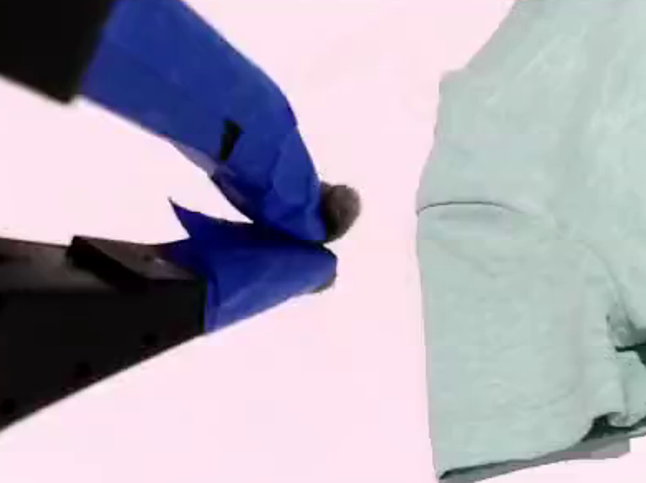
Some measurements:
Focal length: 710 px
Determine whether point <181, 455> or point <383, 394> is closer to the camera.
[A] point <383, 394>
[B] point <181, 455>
A
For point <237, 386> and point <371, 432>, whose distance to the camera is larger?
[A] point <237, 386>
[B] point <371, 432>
A
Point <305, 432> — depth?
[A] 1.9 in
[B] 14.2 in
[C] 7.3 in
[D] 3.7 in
C
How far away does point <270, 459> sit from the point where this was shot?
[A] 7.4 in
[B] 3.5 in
A
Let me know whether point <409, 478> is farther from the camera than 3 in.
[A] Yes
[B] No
A
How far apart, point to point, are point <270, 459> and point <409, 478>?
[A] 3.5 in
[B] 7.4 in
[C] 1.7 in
C
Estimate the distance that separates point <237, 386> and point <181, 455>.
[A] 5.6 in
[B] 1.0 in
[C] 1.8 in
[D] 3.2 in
B
